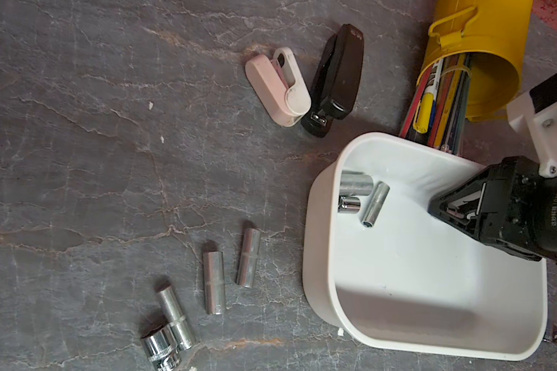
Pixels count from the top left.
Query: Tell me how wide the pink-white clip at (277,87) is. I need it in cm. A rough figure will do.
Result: 4 centimeters
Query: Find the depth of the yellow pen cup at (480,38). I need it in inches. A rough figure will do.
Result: 13 inches
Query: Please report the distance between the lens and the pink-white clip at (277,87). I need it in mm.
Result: 305 millimeters
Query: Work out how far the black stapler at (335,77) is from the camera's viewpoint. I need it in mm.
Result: 303 millimeters
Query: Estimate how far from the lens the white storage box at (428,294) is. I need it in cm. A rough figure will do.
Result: 35 centimeters
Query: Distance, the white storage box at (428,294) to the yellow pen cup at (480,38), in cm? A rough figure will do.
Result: 24 centimeters
